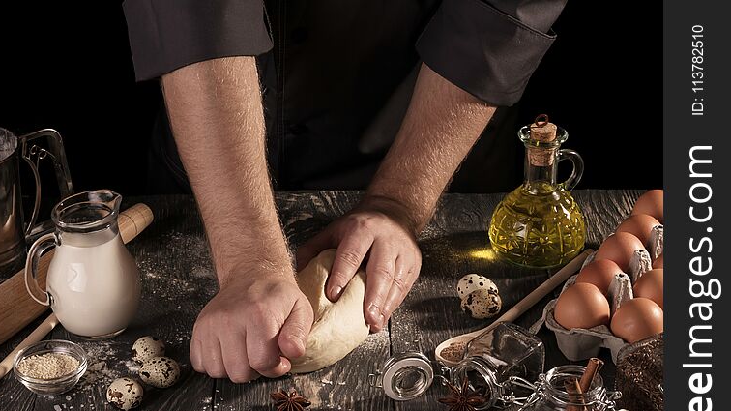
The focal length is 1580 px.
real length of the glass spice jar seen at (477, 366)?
0.15 m

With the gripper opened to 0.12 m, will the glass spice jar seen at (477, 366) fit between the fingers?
yes

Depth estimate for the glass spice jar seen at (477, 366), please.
1.31 m

